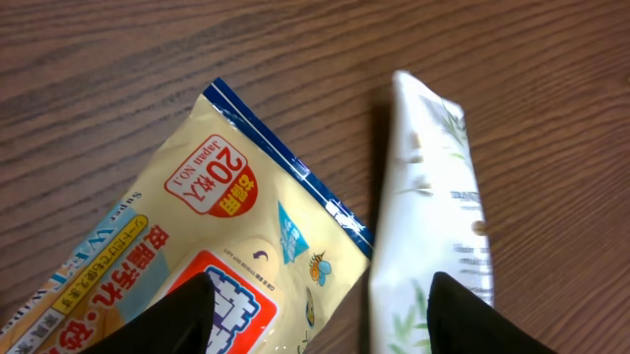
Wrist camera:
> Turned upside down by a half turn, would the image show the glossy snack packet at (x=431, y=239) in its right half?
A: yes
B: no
B: no
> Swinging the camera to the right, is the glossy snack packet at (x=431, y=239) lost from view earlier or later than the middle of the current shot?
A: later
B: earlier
A: later
